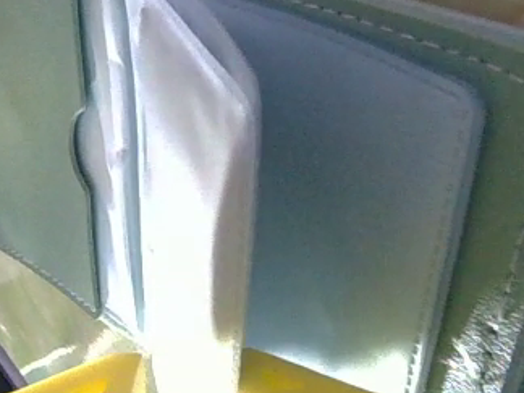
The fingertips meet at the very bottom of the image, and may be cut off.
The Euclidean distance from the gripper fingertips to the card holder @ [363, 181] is 1.5 in.
